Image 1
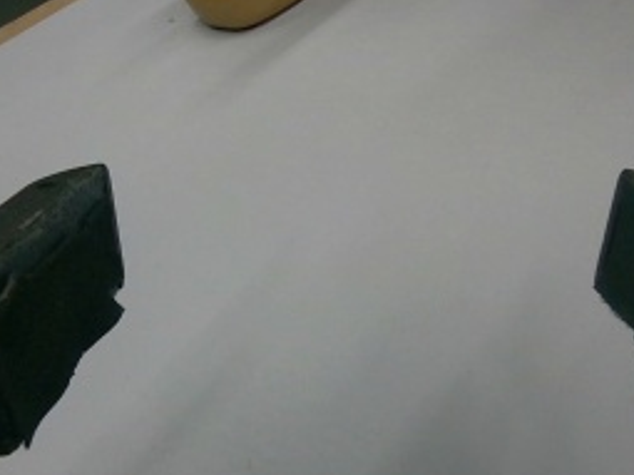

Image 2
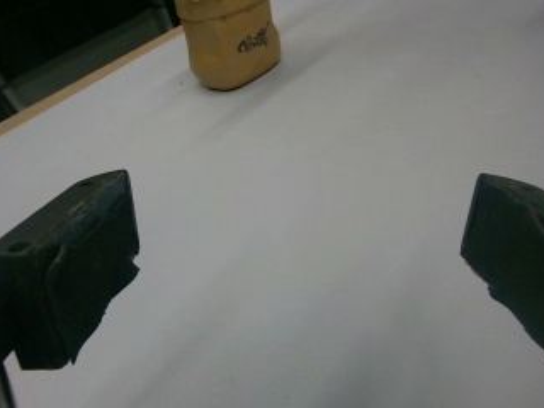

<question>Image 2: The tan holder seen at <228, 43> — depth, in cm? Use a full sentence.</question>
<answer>The scene depth at the tan holder seen at <228, 43> is 29.7 centimetres.</answer>
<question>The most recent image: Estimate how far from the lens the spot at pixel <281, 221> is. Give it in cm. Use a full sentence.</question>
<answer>The spot at pixel <281, 221> sits 19.9 centimetres from the camera.</answer>
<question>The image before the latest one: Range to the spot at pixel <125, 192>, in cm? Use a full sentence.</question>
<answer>The distance between the lens and the spot at pixel <125, 192> is 23.5 centimetres.</answer>
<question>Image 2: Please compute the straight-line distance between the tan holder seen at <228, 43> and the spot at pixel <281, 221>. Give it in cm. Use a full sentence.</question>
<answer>The Euclidean distance from the tan holder seen at <228, 43> to the spot at pixel <281, 221> measures 17.4 centimetres.</answer>
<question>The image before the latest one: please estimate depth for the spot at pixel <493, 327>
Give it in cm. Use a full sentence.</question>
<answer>The scene depth at the spot at pixel <493, 327> is 15.4 centimetres.</answer>
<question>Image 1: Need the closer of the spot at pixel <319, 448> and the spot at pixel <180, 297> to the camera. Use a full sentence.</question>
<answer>The spot at pixel <319, 448> and the spot at pixel <180, 297> differ in depth, and the closer of them is the spot at pixel <319, 448>.</answer>
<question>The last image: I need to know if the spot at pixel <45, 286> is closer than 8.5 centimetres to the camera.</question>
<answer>Yes.</answer>
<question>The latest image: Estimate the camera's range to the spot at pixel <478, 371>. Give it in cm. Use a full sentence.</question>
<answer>Relative to the camera, the spot at pixel <478, 371> sits at a depth of 12.7 centimetres.</answer>
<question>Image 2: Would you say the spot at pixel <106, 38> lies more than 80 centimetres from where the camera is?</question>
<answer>Yes.</answer>
